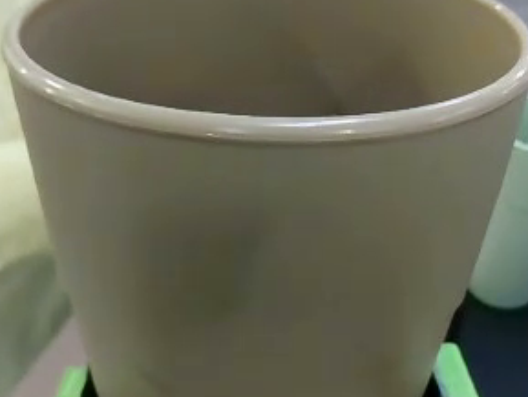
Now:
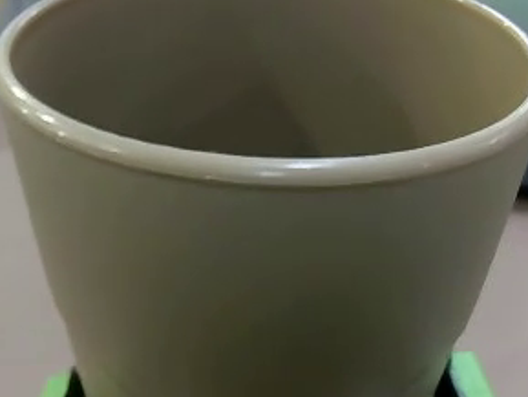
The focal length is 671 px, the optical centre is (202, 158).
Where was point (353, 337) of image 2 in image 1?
on the gripper
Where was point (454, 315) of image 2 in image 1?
on the gripper
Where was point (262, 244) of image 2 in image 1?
on the gripper
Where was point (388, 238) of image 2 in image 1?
on the gripper
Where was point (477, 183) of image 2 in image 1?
on the gripper
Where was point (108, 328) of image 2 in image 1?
on the gripper
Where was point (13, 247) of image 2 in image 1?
out of view
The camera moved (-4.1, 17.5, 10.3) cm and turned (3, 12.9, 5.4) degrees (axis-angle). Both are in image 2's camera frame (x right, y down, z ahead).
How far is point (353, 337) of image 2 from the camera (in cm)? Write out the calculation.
In image 1: it moves with the camera, so can't triangulate
Estimated depth ≈ 8.4 cm
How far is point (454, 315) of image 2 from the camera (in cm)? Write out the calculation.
In image 1: it moves with the camera, so can't triangulate
Estimated depth ≈ 9.5 cm
